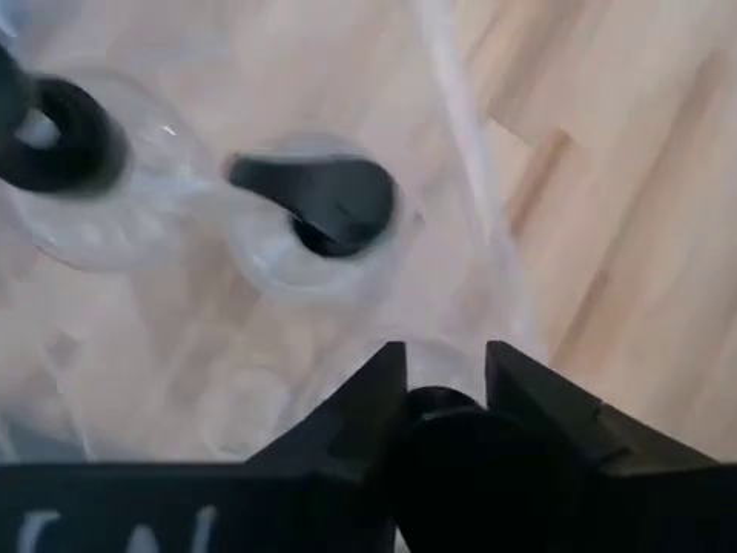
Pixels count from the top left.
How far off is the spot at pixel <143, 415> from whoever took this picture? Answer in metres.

0.301 metres.

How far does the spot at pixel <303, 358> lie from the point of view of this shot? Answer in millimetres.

319 millimetres.

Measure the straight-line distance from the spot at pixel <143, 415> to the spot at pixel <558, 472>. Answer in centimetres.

28.7 centimetres.

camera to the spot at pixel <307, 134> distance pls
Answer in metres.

0.314 metres.

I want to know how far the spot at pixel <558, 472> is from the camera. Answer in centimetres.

6.8 centimetres.

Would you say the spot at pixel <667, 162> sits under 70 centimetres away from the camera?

Yes.

